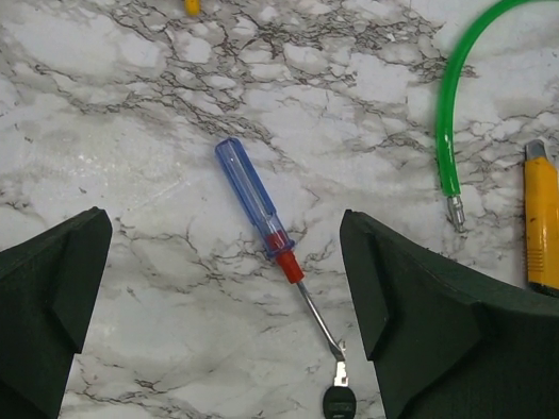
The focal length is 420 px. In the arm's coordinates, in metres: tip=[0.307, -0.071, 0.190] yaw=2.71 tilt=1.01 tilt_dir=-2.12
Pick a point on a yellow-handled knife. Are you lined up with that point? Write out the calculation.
Yellow-handled knife: pixel (548, 274)
Spot straight below the gripper: (190, 222)
Error right in the image ≈ 0.301 m
Error up in the image ≈ -0.045 m
Image right, in the arm's axes = (cos(yaw), sin(yaw)) = (cos(2.71), sin(2.71)) = (-0.908, 0.418)
Image up, in the arm's axes = (-sin(yaw), cos(yaw)) = (-0.418, -0.908)
Move = error right × image right + error up × image up = 0.301 × (-0.908, 0.418) + (-0.045) × (-0.418, -0.908) = (-0.254, 0.167) m
New position = tip + move = (0.307, -0.071) + (-0.254, 0.167) = (0.053, 0.096) m
Distance to move = √((-0.254)² + 0.167²) = 0.304 m
Lined up (within 0.02 m)? 0.304 ≥ 0.02, so no
